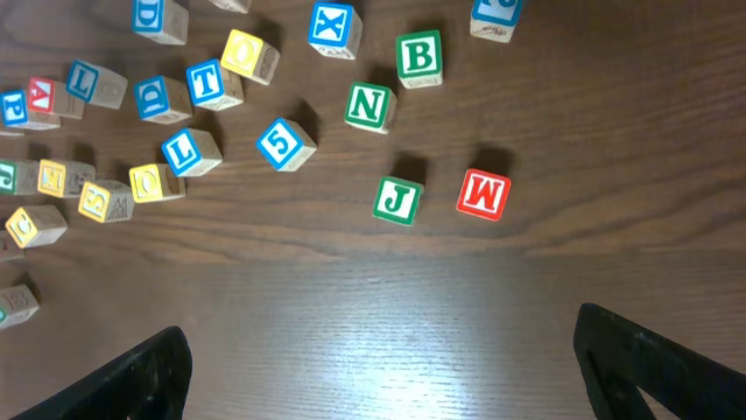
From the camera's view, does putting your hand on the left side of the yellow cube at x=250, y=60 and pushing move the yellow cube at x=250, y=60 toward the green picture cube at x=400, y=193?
yes
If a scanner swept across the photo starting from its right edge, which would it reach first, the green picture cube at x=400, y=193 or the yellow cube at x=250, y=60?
the green picture cube
